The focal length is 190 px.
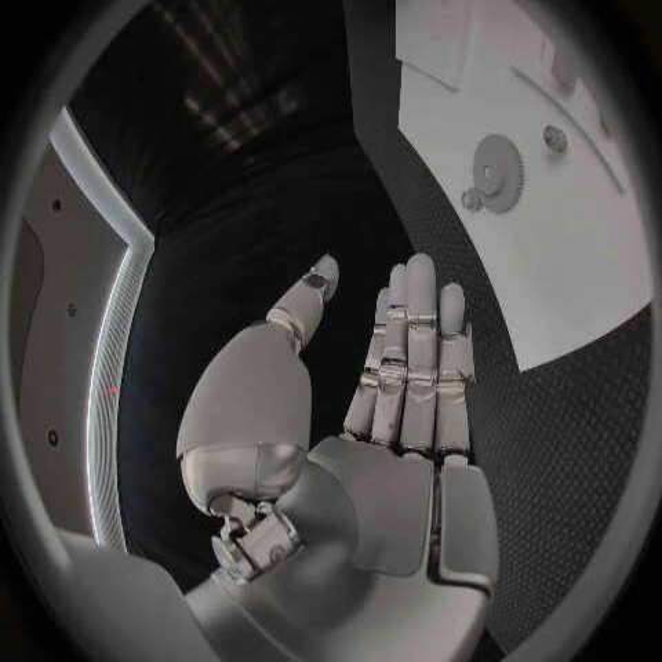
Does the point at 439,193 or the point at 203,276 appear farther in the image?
the point at 203,276

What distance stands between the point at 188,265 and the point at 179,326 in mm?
360

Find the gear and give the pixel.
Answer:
(497, 173)

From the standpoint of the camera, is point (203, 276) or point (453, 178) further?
point (203, 276)

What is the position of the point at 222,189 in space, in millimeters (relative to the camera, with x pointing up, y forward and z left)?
(851, 1106, 822)

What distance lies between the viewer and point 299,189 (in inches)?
38.06

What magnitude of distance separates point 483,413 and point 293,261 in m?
0.80

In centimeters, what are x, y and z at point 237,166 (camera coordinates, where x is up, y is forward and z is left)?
(97.7, 107.3, 69.9)

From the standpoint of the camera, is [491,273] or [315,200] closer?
[491,273]

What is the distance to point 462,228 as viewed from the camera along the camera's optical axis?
19.6 cm

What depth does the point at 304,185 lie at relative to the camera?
97.2 centimetres

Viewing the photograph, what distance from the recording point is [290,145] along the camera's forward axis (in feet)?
3.48

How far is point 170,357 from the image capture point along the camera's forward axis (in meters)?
0.77

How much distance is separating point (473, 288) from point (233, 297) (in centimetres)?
90.0

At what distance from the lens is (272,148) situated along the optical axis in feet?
3.51

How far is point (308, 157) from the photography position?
3.496 ft

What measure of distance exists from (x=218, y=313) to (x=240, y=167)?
94.7 cm

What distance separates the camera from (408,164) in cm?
27.8

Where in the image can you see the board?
(579, 248)
